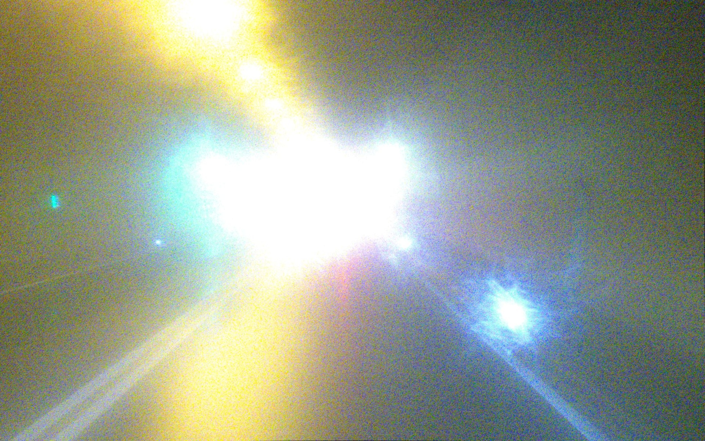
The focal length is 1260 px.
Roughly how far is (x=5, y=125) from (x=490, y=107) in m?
10.5

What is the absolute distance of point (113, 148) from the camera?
37.2 metres

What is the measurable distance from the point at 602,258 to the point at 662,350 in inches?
226

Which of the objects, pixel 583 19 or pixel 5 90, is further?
pixel 5 90

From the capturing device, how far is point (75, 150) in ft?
107

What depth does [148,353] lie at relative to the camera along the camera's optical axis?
504 inches

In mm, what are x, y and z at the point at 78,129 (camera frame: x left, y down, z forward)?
(7041, -2223, 32648)

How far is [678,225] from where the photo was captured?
1277 cm

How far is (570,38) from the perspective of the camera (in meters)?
17.5

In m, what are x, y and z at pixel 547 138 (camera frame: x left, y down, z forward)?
(-3.36, -1.31, 21.42)

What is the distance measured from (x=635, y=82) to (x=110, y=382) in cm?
716

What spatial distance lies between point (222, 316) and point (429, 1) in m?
7.23

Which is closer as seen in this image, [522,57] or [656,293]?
[656,293]

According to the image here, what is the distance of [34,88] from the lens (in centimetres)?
2718

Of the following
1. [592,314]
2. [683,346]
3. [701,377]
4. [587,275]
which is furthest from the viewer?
[587,275]

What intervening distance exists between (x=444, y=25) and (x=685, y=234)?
484 inches

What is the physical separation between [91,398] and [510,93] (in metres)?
16.3

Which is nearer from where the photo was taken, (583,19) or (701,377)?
(701,377)

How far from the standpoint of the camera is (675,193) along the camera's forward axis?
1263cm

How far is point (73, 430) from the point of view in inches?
330

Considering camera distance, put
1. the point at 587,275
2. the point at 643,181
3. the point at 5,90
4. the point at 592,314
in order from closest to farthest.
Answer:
the point at 643,181, the point at 592,314, the point at 587,275, the point at 5,90

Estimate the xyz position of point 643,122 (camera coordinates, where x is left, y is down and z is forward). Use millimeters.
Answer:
(-3343, -1059, 14348)

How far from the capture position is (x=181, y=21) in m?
24.1
